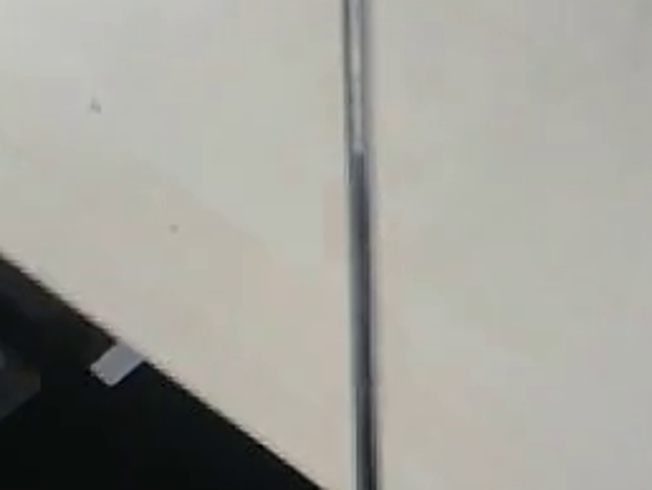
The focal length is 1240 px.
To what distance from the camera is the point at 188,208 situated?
305 millimetres

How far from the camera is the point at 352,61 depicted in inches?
11.05

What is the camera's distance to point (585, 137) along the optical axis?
10.18 inches

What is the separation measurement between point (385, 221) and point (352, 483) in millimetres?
62

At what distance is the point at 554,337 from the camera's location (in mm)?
265

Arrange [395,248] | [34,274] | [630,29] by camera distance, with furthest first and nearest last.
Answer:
1. [34,274]
2. [395,248]
3. [630,29]

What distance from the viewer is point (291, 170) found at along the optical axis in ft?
0.955

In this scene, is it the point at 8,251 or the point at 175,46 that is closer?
the point at 175,46

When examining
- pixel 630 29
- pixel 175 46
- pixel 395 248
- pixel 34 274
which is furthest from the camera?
pixel 34 274

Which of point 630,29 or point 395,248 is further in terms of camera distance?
point 395,248

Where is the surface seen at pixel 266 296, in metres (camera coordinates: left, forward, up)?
(0.014, 0.297, -0.012)

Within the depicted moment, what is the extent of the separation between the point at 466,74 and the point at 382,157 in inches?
1.05

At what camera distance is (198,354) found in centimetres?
30.7

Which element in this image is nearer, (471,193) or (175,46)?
(471,193)

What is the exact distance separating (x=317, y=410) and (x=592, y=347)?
0.069m

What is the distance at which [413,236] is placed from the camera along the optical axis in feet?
0.913

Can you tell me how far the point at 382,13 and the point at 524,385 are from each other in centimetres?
8.8

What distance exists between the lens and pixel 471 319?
273mm

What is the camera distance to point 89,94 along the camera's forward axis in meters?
0.316

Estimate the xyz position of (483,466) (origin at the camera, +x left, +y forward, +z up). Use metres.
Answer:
(-0.035, 0.274, -0.049)

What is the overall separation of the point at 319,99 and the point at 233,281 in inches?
1.94

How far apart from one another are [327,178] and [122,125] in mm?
58

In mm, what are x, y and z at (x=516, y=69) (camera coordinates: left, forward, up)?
(-40, 264, 37)
